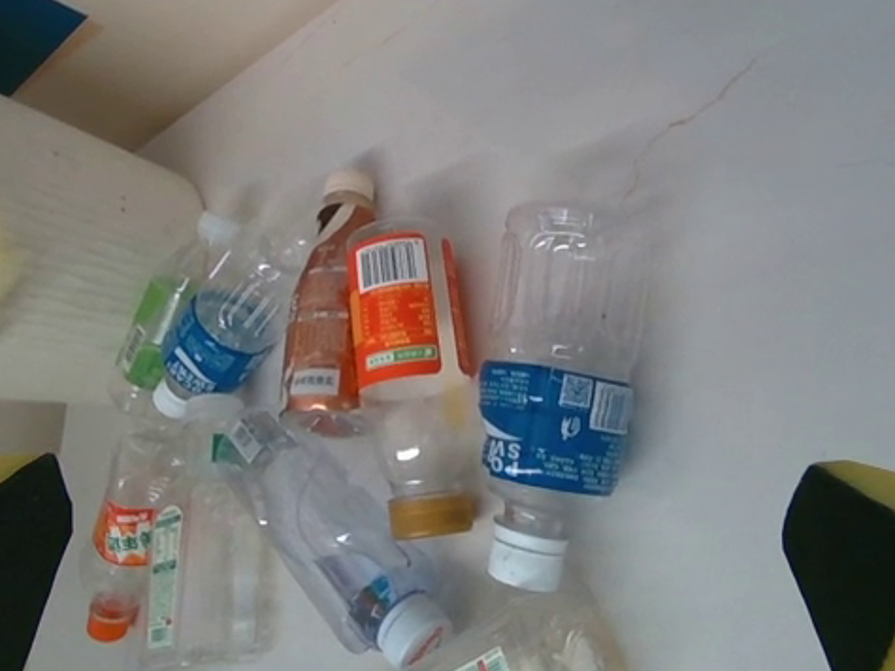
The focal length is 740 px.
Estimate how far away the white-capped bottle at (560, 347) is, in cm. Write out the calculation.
True size ≈ 15.8 cm
Endpoints: (536, 588), (575, 204)
Size in the image = √((575 - 536)² + (588 - 204)²) = 386 px
Depth = focal length × true size / size in the image = 740 × 15.8 / 386 = 30.3 cm
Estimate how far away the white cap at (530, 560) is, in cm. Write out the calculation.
True size ≈ 2.8 cm
Endpoints: (491, 549), (560, 569)
Size in the image = √((560 - 491)² + (569 - 549)²) = 72 px
Depth = focal length × true size / size in the image = 740 × 2.8 / 72 = 28.8 cm
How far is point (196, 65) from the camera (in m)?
0.689
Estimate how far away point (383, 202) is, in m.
0.488
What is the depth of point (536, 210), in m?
0.329
